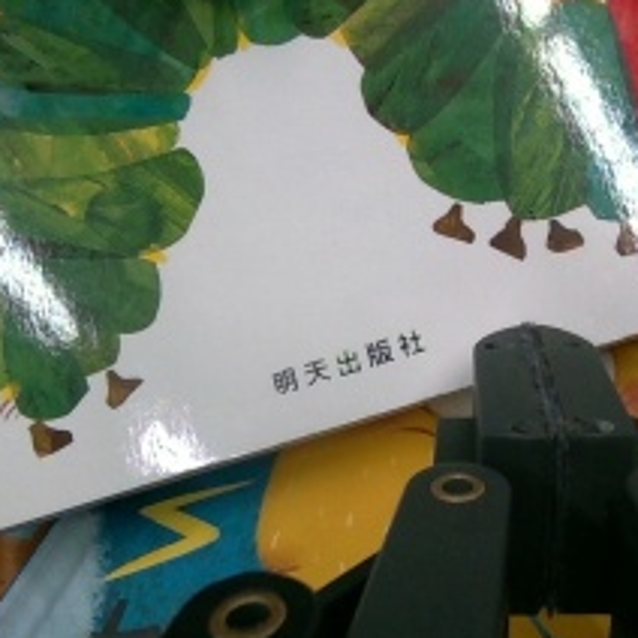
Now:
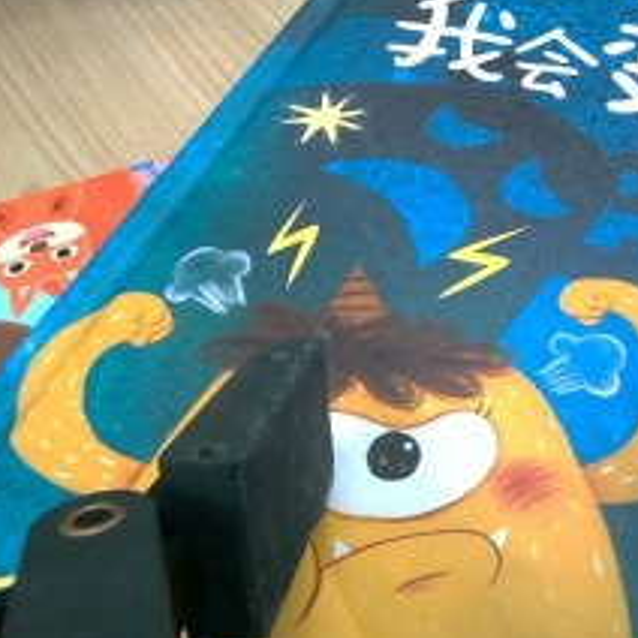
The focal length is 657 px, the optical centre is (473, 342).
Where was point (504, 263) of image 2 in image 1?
hidden
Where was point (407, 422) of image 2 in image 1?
hidden
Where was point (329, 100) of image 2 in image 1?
hidden
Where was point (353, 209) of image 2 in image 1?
hidden
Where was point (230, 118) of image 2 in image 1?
hidden
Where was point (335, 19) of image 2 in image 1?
hidden
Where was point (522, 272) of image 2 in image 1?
hidden
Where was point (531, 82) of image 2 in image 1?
hidden
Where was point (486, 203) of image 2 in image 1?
hidden
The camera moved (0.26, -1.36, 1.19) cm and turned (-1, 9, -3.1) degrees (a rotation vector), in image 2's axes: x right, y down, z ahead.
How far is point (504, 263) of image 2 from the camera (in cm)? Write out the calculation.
Match in image 1: hidden, so can't triangulate
Depth ≈ 12.6 cm
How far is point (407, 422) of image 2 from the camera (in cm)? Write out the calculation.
Match in image 1: hidden, so can't triangulate
Depth ≈ 10.9 cm
